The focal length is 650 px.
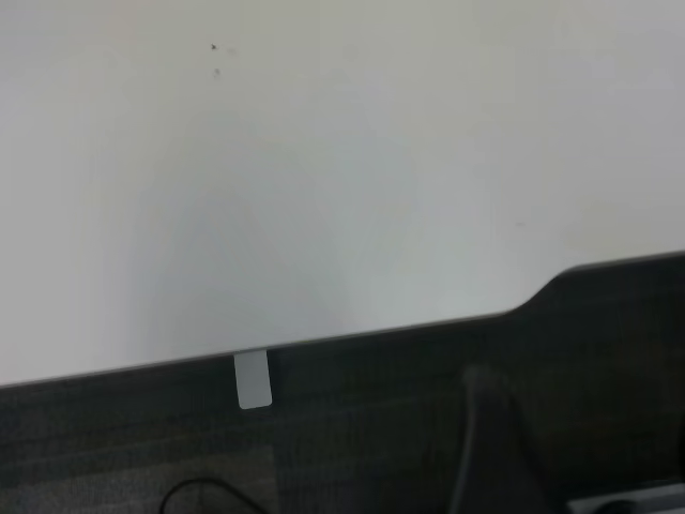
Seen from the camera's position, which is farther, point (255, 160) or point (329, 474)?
point (329, 474)

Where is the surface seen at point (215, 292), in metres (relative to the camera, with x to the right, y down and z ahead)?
(-0.097, 0.020, 0.473)

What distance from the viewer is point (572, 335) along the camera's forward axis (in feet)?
4.69

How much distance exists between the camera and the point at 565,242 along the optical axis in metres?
0.48

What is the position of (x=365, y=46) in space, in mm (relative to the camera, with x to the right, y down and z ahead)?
(12, -171, 517)

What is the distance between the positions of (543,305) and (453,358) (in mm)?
232

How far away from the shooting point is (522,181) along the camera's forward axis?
1.610 feet

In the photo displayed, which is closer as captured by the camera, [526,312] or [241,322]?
[241,322]

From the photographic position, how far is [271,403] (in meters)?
1.40

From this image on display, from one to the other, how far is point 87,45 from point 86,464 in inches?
43.02

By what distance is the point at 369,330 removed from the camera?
0.47 meters

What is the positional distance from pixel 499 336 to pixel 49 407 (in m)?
0.97

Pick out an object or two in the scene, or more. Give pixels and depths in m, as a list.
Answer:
- small white tag [253,380]: 1.415 m

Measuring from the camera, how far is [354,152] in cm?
49.7

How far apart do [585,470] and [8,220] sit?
1238mm

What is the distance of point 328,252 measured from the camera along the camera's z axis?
47.9cm

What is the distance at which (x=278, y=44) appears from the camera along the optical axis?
51.8 cm
